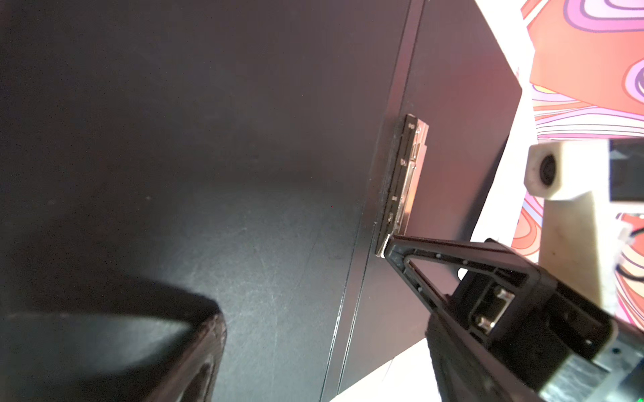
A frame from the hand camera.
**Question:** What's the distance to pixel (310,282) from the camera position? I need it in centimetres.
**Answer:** About 12.7 cm

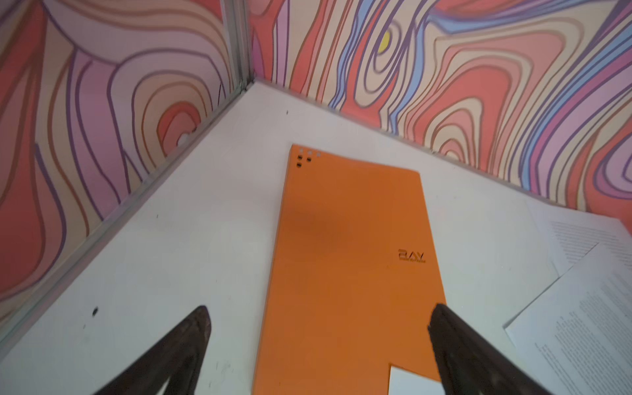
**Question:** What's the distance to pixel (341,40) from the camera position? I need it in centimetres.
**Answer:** About 39.4 cm

